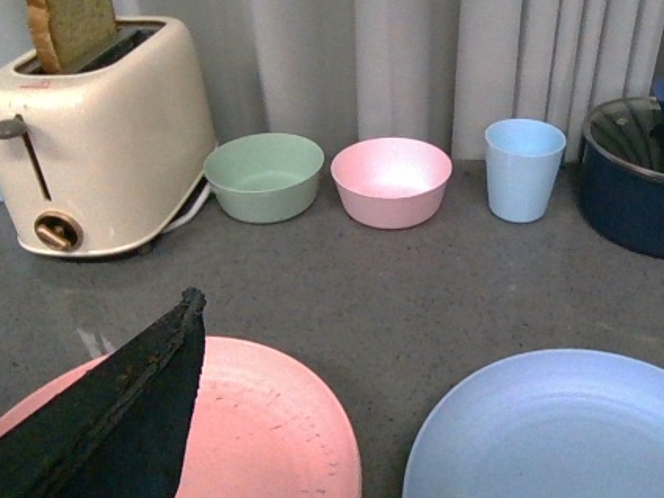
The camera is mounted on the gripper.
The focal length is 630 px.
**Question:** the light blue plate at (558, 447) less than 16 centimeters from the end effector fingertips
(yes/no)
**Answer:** no

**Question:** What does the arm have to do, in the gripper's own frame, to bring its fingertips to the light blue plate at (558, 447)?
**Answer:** right by 8.8 centimeters, down by 27.0 centimeters and forward by 17.7 centimeters

